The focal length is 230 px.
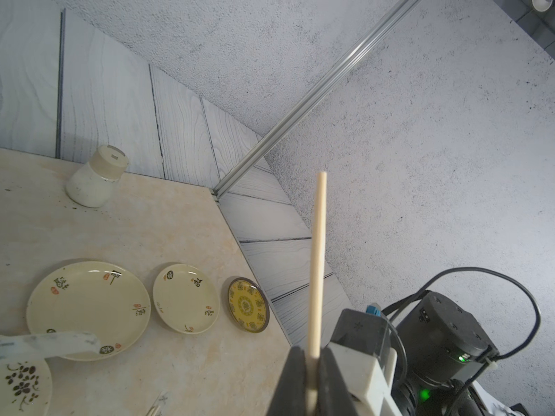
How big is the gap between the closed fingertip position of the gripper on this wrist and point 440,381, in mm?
170

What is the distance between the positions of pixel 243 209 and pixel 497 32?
0.843 metres

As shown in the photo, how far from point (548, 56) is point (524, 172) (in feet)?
0.836

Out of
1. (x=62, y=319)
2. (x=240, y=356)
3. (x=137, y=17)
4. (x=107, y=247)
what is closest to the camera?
(x=62, y=319)

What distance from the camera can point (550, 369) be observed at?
0.452 m

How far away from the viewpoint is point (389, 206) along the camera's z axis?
638 mm

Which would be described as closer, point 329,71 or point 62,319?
point 62,319

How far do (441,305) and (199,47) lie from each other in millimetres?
567

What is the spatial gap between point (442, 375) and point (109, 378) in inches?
16.99

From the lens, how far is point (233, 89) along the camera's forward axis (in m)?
0.611

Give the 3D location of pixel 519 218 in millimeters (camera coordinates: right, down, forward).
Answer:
(584, 22, 496)

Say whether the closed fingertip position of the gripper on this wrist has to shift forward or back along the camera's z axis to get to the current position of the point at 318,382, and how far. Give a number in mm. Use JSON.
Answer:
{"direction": "back", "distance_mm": 18}

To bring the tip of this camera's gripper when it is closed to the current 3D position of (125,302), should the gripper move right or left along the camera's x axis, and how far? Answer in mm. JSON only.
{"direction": "left", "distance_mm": 270}

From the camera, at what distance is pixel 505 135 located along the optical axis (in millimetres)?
521

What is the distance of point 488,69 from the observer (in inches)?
21.50

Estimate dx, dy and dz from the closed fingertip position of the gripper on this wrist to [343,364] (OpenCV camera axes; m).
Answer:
(0.024, 0.021, 0.023)

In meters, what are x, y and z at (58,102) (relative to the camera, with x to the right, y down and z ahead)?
(-0.369, -0.168, 0.455)

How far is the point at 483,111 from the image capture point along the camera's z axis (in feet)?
1.789

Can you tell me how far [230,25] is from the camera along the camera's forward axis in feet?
1.596

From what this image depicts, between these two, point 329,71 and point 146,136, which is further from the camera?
point 329,71

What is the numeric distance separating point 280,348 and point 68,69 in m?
0.706

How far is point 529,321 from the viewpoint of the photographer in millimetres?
475

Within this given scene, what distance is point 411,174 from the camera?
61.5 centimetres

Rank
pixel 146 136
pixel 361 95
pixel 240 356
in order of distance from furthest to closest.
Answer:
pixel 361 95 → pixel 146 136 → pixel 240 356

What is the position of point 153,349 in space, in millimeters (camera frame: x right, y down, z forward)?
(-211, 230, 417)

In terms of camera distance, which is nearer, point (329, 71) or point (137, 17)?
point (137, 17)

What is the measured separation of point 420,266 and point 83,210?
0.773 metres
